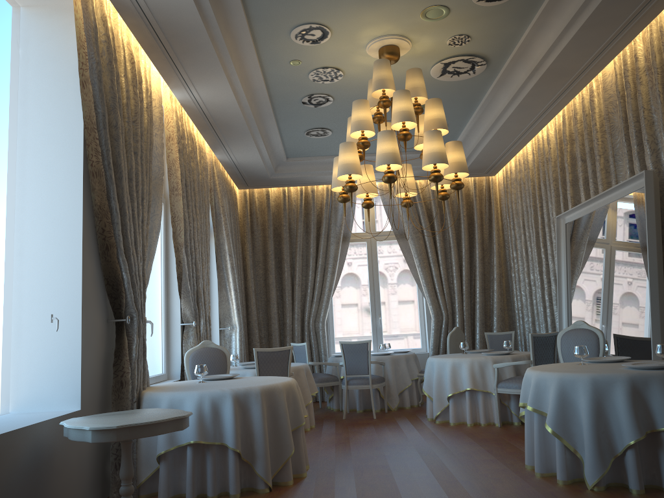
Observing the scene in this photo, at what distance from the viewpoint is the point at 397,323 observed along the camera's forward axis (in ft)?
57.5

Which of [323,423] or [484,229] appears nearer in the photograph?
[323,423]

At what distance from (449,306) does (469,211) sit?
1947 millimetres

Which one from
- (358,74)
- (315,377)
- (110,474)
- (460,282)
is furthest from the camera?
(460,282)

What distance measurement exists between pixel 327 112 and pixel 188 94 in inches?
85.7

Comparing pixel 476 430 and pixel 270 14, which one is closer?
pixel 270 14

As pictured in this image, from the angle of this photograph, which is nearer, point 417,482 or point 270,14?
point 417,482

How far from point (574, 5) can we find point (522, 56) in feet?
3.87

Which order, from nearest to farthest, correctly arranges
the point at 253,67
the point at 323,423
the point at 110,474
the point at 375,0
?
the point at 110,474
the point at 375,0
the point at 253,67
the point at 323,423

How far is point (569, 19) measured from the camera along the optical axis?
561cm

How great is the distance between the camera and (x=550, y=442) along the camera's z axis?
469 centimetres

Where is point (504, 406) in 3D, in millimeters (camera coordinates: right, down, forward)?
(2170, 1974, 7220)

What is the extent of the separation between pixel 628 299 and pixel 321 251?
5.92 metres

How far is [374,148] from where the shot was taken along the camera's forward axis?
9839 millimetres

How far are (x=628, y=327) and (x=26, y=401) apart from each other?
5571mm

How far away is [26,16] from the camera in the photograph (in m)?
4.77

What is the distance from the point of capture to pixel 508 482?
4517mm

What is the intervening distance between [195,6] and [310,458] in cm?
437

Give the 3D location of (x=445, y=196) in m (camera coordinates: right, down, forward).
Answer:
(1.25, -0.57, 6.31)

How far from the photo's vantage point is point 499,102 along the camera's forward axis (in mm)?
7853

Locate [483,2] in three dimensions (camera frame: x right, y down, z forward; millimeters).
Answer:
(1455, -2372, 5527)

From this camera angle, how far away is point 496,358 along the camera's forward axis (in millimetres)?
7230

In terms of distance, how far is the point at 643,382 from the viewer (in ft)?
13.8
